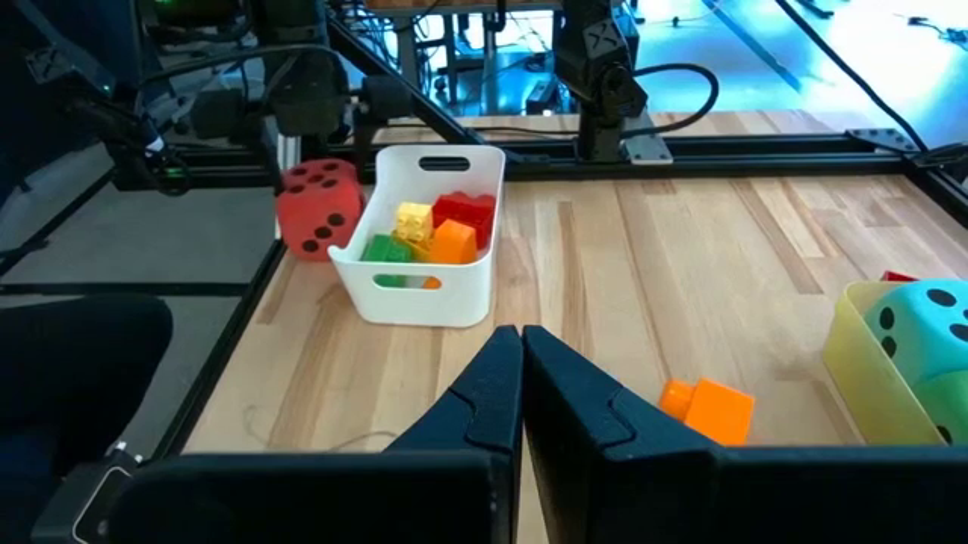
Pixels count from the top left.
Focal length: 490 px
Q: Does a 10 cm opening suffice to grasp the red die at (321, 201) across its width?
Options: Yes | No
A: Yes
Q: How much is the distance from the orange block at (711, 407) to the white bin at (456, 304)?
Options: 10.7 cm | 40.2 cm | 77.8 cm | 20.7 cm
A: 20.7 cm
Q: How much distance separates the camera from the white bin at (456, 304)?
Options: 75.3 cm | 41.8 cm
A: 41.8 cm
